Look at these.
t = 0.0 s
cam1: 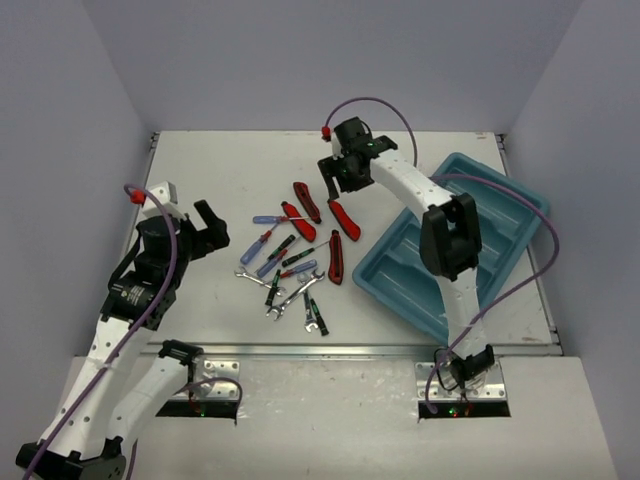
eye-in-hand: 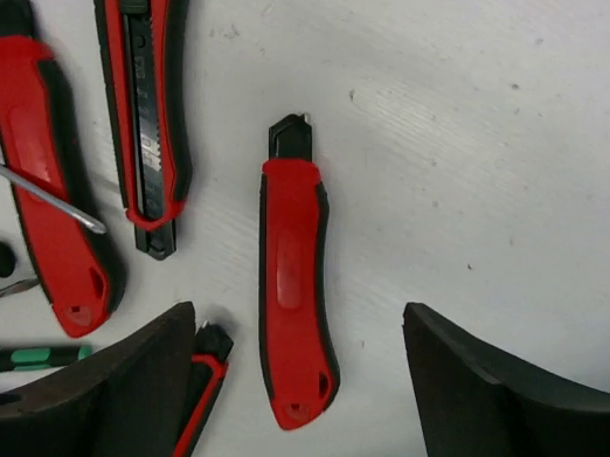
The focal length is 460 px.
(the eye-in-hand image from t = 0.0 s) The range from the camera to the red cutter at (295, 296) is 220 millimetres.
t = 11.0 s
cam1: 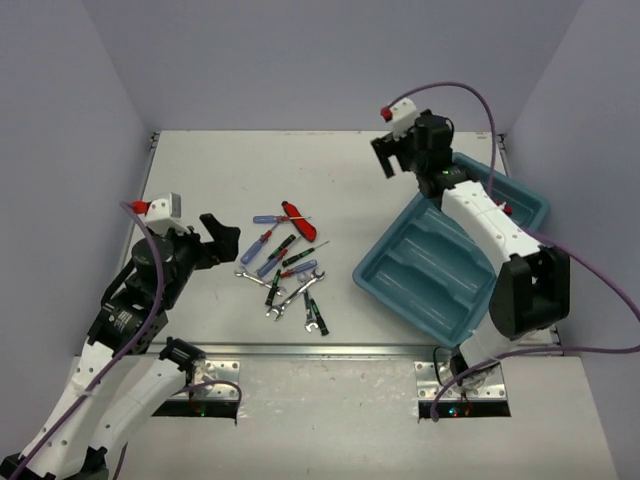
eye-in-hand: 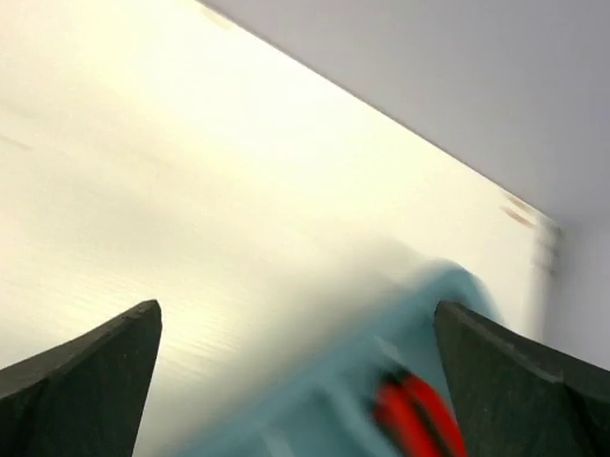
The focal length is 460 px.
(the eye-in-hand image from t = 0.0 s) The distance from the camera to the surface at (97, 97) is 214 millimetres.
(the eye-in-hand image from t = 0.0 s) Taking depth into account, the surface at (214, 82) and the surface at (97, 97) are 56 millimetres apart.
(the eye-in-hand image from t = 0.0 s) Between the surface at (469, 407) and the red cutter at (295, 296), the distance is 138 millimetres.
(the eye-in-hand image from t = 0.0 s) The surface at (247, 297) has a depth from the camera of 243 millimetres.
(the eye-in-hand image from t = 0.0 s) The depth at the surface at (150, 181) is 212 millimetres.
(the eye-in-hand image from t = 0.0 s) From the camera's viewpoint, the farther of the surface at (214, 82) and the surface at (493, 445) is the surface at (214, 82).
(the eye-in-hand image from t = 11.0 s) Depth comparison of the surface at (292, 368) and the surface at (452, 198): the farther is the surface at (452, 198).
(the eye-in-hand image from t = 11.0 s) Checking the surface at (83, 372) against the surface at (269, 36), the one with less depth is the surface at (83, 372).
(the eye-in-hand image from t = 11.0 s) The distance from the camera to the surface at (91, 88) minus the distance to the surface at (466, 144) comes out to -99 millimetres.
